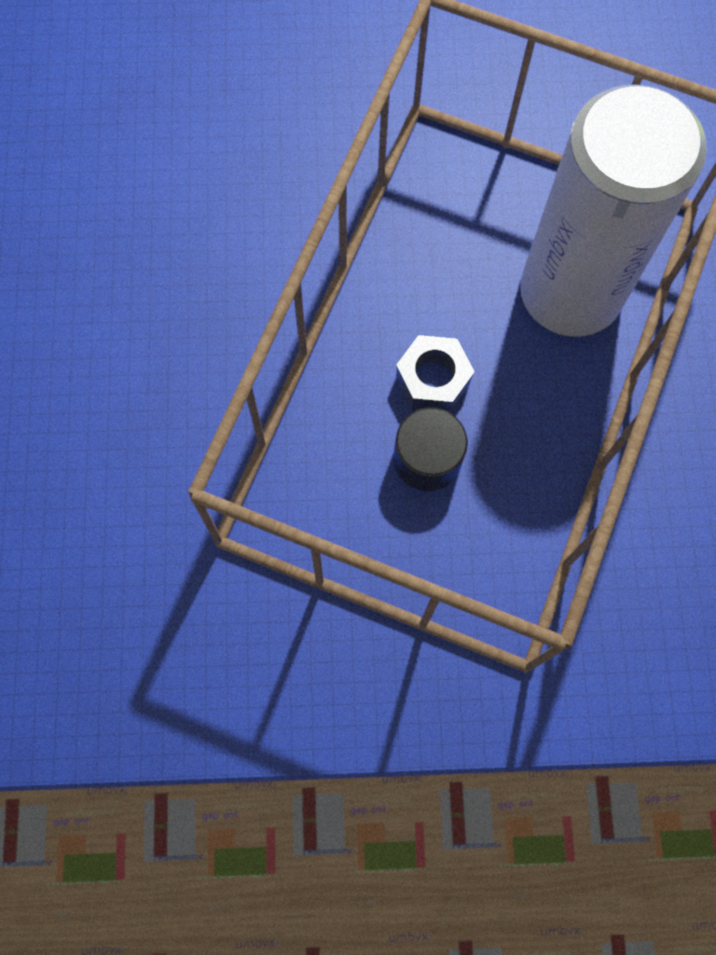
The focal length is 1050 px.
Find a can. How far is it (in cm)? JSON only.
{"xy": [610, 206], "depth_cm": 41.0}
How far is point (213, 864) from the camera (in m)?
1.34
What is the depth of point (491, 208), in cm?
54.8
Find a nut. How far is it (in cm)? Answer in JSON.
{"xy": [443, 356], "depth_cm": 51.3}
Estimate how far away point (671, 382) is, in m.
0.52
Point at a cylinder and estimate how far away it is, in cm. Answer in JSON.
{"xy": [430, 449], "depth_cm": 48.1}
